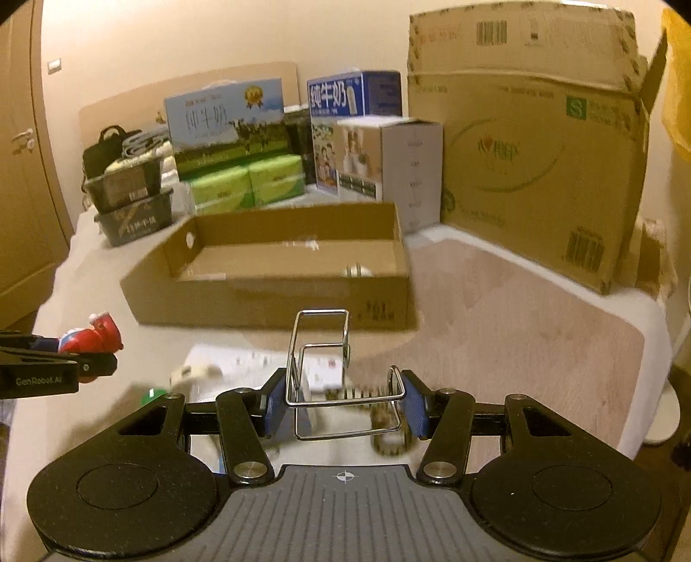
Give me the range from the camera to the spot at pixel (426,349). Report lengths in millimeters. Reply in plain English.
Close to 297 mm.
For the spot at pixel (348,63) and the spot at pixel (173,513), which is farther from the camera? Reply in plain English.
That would be the spot at pixel (348,63).
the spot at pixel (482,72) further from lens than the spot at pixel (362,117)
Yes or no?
No
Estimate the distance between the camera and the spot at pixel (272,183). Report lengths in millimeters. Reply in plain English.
Looks like 665 mm.
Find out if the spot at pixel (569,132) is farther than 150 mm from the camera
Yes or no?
Yes
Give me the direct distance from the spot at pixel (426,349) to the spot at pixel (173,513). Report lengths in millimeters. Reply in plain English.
Approximately 278 mm.
